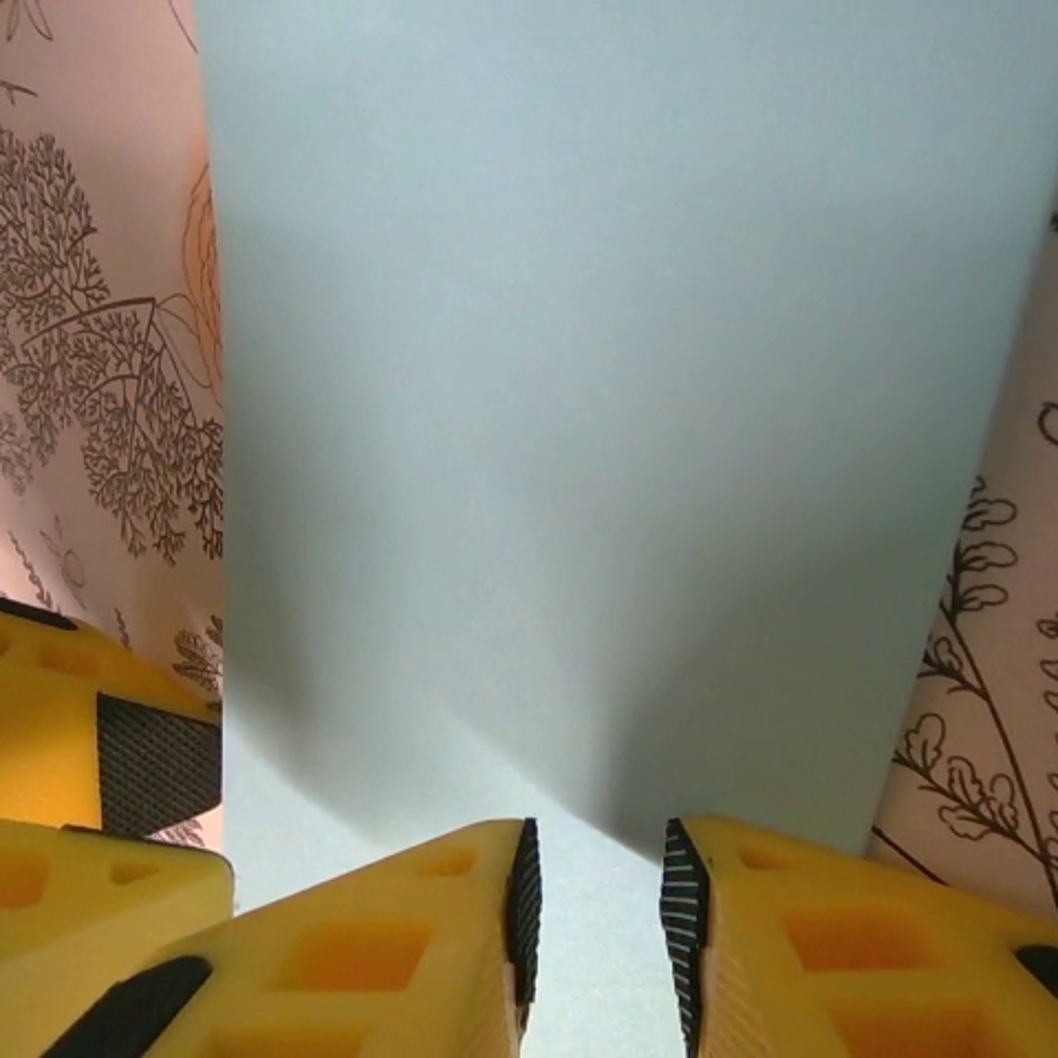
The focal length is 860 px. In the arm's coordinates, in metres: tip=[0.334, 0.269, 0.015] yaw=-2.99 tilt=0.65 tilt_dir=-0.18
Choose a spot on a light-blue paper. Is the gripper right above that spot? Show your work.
Light-blue paper: pixel (624, 298)
Where the gripper would land: (632, 836)
Offset right in the picture: about 0.001 m
Offset up in the picture: about 0.059 m
Picture right, in the arm's axes = (cos(yaw), sin(yaw)) = (cos(-2.99), sin(-2.99)) = (-0.989, -0.151)
Picture up, in the arm's axes = (-sin(yaw), cos(yaw)) = (0.151, -0.989)
Move = offset right * picture right + offset up * picture up = 0.001 * (-0.989, -0.151) + 0.059 * (0.151, -0.989) = (0.008, -0.059) m
Goal = tip + move = (0.334, 0.269) + (0.008, -0.059) = (0.342, 0.210) m
Length of the move = sqrt(0.008^2 + (-0.059)^2) = 0.060 m
Lined up (within 0.02 m)? 0.060 >= 0.02, so no
